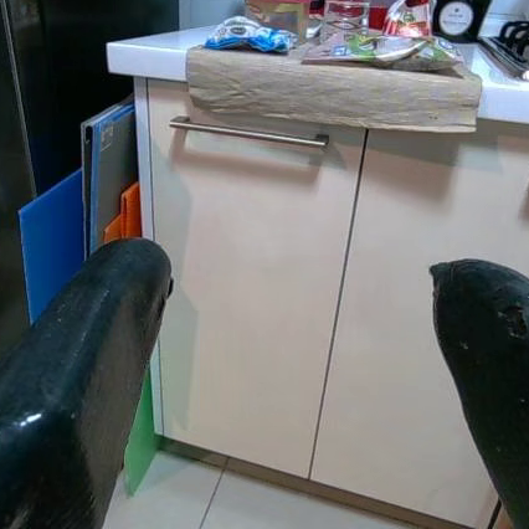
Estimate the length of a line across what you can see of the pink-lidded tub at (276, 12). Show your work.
Real size ≈ 8.7 cm
Edges: (245, 7), (308, 17)
Size in pixels = √((308 - 245)² + (17 - 7)²) = 64 px
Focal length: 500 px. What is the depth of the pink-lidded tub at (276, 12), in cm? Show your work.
Distance from the camera = focal length · real size / size in pixels = 500 · 8.7 / 64 = 68.0 cm
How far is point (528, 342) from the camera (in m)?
0.070
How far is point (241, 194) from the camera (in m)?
0.655
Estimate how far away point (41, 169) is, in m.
0.710
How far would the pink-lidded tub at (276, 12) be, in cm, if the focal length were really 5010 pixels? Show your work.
Distance from the camera = focal length · real size / size in pixels = 5010 · 8.7 / 64 = 681.0 cm
